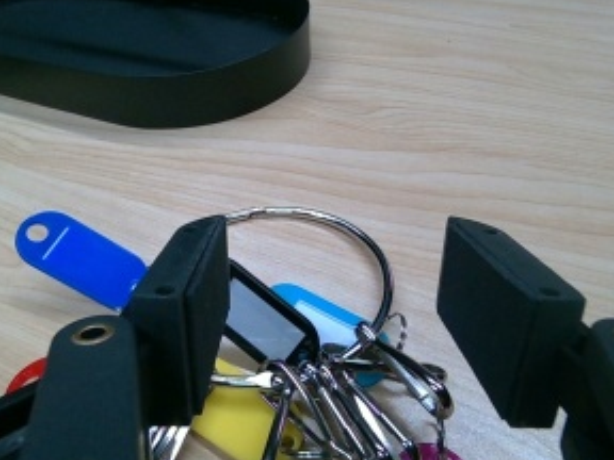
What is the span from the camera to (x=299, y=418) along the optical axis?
12.5 centimetres

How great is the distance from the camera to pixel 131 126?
0.24m

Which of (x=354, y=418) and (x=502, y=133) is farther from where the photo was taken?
(x=502, y=133)

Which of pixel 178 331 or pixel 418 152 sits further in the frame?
pixel 418 152

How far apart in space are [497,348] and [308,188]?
134mm

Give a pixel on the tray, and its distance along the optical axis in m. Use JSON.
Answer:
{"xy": [111, 45], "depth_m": 0.310}

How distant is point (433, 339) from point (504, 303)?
0.08 metres

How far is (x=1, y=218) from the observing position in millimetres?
196

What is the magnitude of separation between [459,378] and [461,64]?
0.21m

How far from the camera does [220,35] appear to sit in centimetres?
31.5

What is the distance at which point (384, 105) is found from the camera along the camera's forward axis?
0.827ft

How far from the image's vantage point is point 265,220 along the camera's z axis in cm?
19.2

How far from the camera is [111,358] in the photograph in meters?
0.06

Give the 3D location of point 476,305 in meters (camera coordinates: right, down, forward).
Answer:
(0.033, 0.015, 0.089)

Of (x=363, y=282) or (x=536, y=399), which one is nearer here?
(x=536, y=399)

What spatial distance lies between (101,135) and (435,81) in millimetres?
187

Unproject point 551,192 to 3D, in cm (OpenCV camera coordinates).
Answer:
(10.5, -1.6, 20.1)

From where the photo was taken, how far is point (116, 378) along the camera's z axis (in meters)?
0.06
